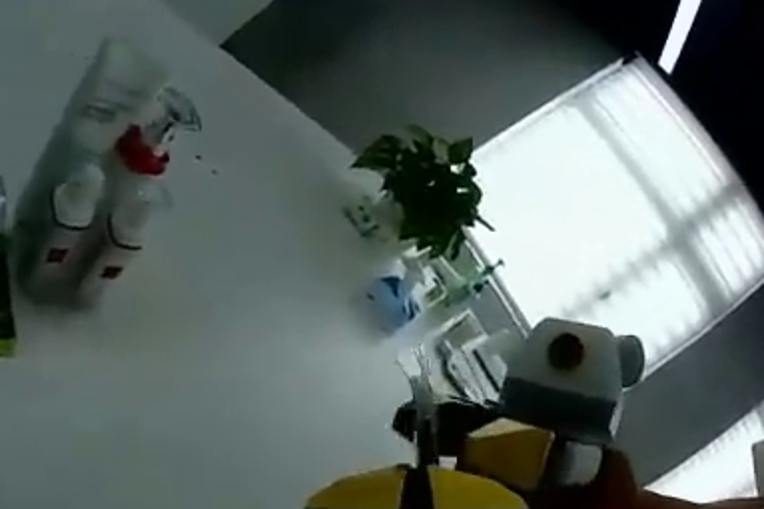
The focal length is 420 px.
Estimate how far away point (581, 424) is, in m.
0.23
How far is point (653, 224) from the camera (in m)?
2.22
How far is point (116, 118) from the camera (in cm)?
20.0
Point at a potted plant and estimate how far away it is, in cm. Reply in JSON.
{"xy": [429, 188], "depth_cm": 106.1}
